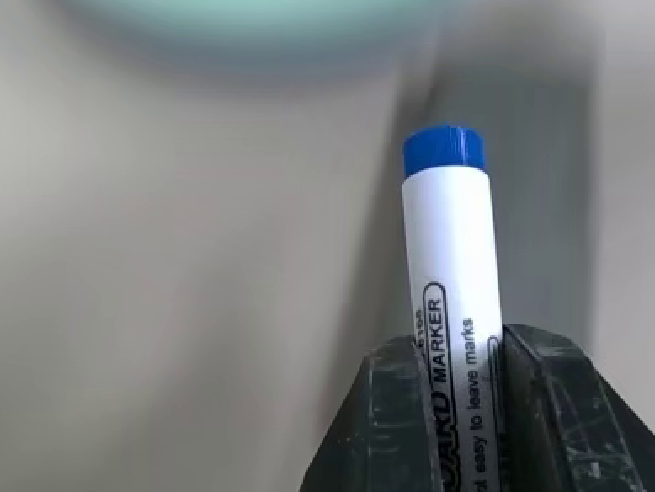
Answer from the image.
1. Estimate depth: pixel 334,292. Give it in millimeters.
207
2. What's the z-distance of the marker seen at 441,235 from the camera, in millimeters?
100
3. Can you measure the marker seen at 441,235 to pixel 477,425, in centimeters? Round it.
3
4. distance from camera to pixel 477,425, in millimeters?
90
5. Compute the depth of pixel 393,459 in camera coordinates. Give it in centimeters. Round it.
7
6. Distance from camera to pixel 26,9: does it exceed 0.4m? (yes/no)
No
